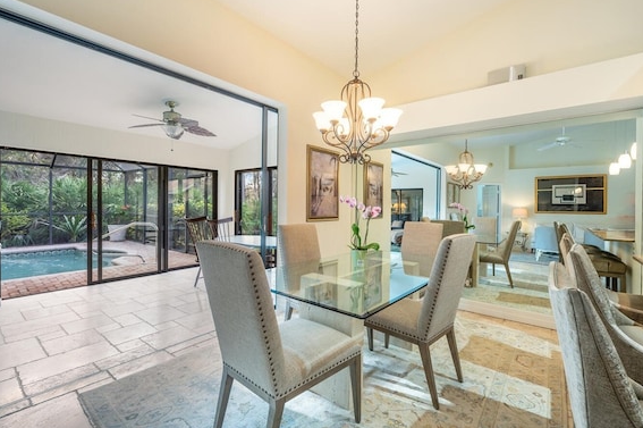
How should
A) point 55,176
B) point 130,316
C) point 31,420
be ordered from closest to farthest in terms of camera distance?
point 31,420 → point 130,316 → point 55,176

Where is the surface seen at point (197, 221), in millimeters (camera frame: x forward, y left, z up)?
(4706, 2003, -125)

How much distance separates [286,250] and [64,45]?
286 centimetres

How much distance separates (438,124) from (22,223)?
5520 mm

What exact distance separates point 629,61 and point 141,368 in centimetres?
456

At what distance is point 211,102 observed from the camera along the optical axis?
4157mm

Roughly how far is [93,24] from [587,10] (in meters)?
4.02

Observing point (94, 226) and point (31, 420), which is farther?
point (94, 226)

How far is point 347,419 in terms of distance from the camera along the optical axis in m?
1.68

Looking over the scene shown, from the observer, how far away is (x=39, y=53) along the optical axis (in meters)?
2.84

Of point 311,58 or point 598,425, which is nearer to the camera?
point 598,425

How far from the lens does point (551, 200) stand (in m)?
3.30

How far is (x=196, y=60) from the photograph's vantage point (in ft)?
7.84

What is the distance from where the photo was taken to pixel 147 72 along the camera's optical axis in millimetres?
3248

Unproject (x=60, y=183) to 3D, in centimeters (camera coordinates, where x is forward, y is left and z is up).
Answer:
(413, 373, 44)

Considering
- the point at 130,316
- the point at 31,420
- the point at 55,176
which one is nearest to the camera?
the point at 31,420

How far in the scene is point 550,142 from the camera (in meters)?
3.17

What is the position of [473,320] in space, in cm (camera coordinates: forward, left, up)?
(316, -163, -114)

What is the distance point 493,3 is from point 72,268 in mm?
6538

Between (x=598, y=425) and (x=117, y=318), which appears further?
(x=117, y=318)

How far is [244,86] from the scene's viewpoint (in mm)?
2778

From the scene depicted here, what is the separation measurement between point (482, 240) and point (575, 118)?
159cm

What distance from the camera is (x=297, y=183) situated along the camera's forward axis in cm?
342
